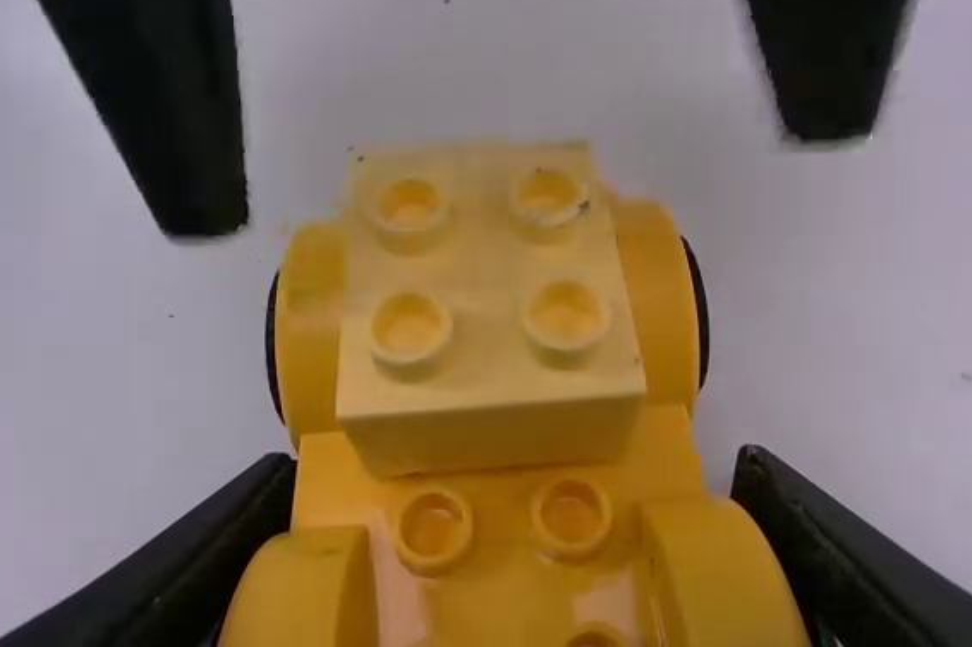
Would it be a mistake to describe the paler yellow block at (x=492, y=354) as being to the left of the black wheel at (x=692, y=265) in this photo? -> No.
Which direction of camera yaw, left or right, would take the black wheel farther from the middle of the image? -> Left.
